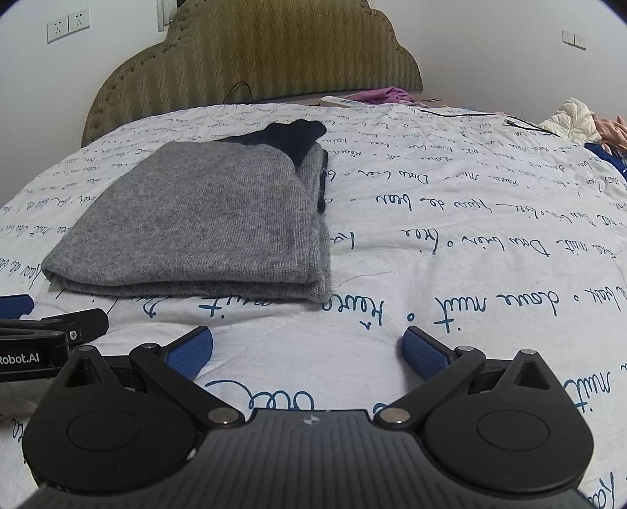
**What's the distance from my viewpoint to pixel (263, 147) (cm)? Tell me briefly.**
Pixel (263, 147) has a depth from the camera of 22.6 cm.

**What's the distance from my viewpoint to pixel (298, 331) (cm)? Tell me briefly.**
Pixel (298, 331) has a depth from the camera of 14.0 cm.

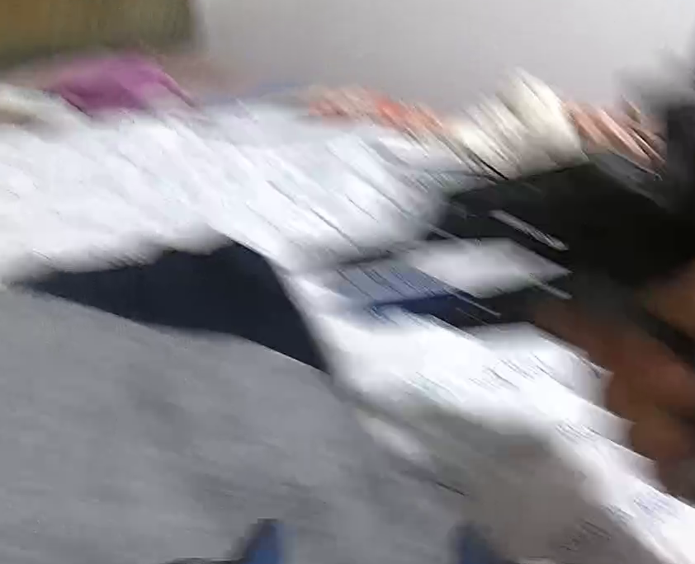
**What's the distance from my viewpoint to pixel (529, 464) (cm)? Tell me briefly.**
Pixel (529, 464) has a depth from the camera of 26.2 cm.

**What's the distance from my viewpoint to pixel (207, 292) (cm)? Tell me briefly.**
Pixel (207, 292) has a depth from the camera of 31.8 cm.

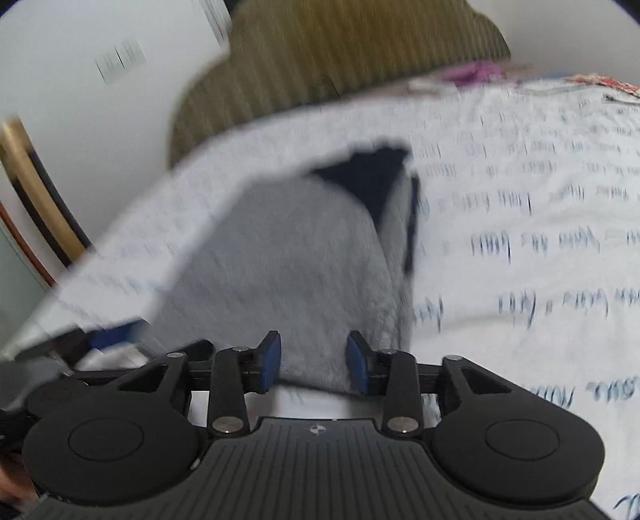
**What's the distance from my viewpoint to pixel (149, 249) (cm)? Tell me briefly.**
Pixel (149, 249) has a depth from the camera of 36.3 cm.

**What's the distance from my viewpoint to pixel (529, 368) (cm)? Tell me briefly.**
Pixel (529, 368) has a depth from the camera of 12.3 cm.

